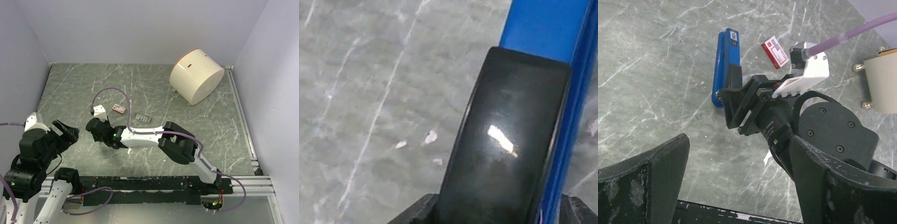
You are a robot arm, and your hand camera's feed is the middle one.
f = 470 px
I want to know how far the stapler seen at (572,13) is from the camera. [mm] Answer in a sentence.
It's roughly 140 mm from the lens.
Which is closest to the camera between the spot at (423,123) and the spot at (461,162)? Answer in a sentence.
The spot at (461,162) is closest.
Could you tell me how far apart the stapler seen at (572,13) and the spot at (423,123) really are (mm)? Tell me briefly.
Looks like 83 mm.
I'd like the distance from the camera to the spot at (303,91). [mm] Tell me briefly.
216 mm.
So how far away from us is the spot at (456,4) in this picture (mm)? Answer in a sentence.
I'd say 202 mm.
